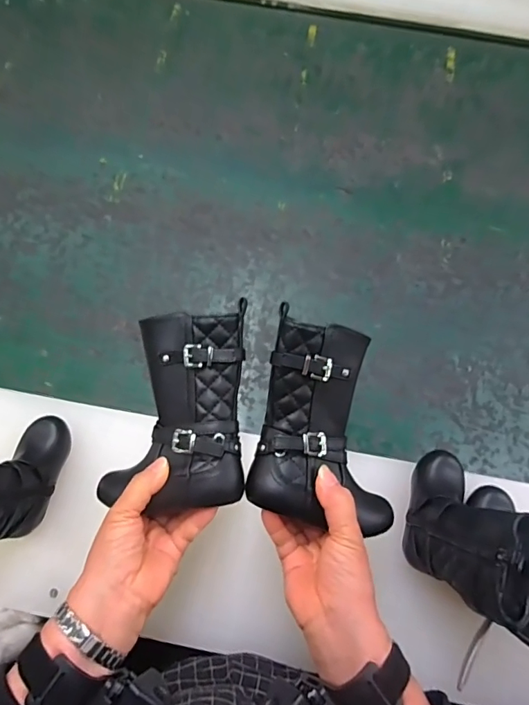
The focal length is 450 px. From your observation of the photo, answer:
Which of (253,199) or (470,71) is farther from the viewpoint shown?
(470,71)

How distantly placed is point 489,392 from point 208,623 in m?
0.486

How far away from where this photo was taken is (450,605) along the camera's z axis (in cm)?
51.4

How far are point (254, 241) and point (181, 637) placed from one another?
546 mm

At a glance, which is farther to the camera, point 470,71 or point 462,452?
point 470,71

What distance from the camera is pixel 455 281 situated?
0.729 m

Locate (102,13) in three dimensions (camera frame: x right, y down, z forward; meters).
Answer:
(-0.325, -0.668, 0.889)

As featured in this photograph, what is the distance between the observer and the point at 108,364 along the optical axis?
63.6 centimetres

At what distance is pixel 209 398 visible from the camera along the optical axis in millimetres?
386

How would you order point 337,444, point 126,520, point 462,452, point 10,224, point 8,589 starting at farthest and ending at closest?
point 10,224 → point 462,452 → point 8,589 → point 337,444 → point 126,520

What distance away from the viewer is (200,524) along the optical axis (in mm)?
378

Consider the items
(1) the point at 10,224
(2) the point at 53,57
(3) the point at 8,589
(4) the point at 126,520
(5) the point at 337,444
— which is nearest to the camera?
(4) the point at 126,520

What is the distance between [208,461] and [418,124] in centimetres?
75.3

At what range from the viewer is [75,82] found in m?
0.819

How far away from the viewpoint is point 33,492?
46.7cm

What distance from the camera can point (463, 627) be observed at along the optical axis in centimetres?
50.4

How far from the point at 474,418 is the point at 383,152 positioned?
477mm

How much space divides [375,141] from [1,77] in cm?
68.6

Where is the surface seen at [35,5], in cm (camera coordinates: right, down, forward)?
(-46.1, -69.0, 89.0)

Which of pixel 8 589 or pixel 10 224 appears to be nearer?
pixel 8 589

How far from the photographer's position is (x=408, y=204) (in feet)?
2.541

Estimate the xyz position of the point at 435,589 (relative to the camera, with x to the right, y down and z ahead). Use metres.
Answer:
(0.192, 0.271, 0.523)

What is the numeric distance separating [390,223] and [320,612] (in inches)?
23.80
